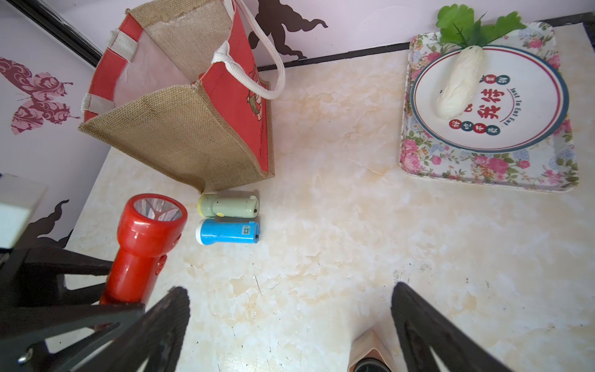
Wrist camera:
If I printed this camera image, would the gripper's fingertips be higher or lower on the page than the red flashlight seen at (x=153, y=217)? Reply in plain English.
In the camera image, the gripper's fingertips appear lower than the red flashlight seen at (x=153, y=217).
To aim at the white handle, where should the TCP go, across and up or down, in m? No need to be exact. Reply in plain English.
Roughly 0.08 m to the left and 0.10 m up.
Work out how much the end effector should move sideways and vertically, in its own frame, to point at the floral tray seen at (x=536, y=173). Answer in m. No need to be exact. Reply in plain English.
Aligning the claw with the floral tray seen at (x=536, y=173) in the gripper's frame takes 0.36 m to the right and 0.04 m down.
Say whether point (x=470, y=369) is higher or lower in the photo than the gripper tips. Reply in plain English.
In the photo, point (x=470, y=369) appears lower than the gripper tips.
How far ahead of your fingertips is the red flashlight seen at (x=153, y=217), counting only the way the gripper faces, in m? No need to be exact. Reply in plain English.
Close to 0.07 m.
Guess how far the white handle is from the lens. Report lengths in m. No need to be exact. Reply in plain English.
About 0.24 m from the camera.
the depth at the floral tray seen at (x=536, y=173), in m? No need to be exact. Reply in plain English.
It's roughly 0.30 m from the lens.
